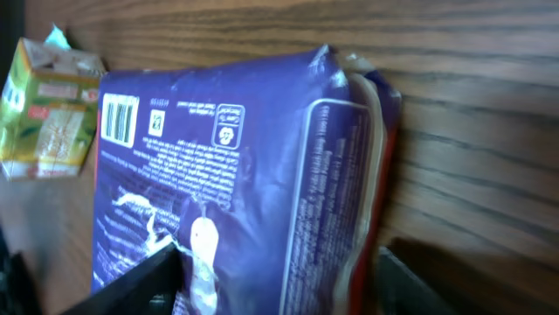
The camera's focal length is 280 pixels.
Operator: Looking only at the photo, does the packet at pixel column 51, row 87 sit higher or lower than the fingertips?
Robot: higher
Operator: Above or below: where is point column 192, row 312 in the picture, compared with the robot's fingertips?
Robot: below
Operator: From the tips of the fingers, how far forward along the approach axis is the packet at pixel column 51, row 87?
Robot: 0.145 m
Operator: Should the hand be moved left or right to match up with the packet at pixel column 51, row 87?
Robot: left
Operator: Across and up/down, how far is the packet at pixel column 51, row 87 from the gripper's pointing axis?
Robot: 0.174 m left, 0.030 m up
